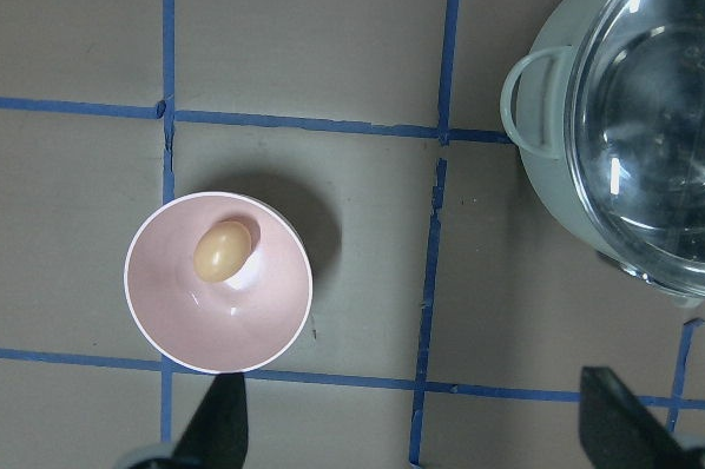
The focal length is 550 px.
Q1. How far must the end effector travel sideways and vertically to aim directly at the pot near 624,92?
A1. 185 millimeters to the right, 101 millimeters up

Q2. Is the egg near 223,250 sitting left or right of the fingertips?
A2. Left

Q3. Determine if the end effector, advanced 400 millimeters along its pointing direction, would still be short of the egg near 223,250.
A3. No

Q4. how far forward along the gripper's axis is the pot near 624,92 relative to the finger tips
A4. About 278 millimeters

